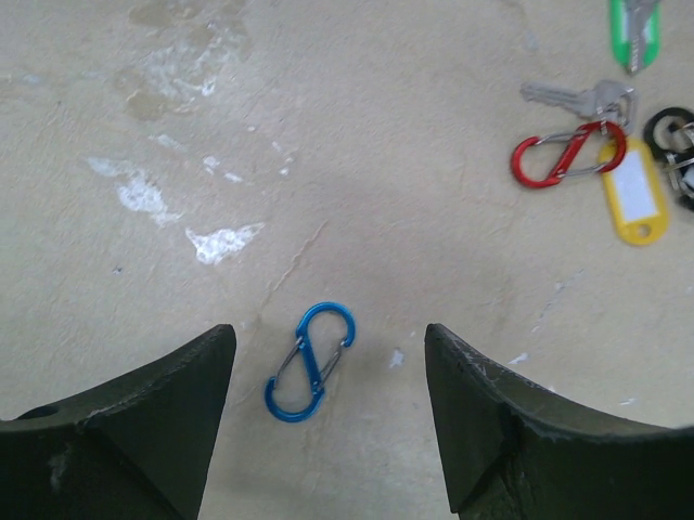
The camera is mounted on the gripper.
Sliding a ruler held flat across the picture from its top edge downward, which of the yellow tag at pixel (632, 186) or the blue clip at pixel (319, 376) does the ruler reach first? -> The yellow tag.
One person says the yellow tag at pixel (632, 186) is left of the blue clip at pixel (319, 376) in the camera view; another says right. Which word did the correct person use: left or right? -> Right.
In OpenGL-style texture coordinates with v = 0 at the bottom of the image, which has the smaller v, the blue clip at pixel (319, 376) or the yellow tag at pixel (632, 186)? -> The blue clip.
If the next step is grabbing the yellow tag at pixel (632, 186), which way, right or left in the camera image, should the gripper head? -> Right.
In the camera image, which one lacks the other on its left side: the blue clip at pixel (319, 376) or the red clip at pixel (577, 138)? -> The blue clip.
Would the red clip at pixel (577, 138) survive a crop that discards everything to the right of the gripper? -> No.
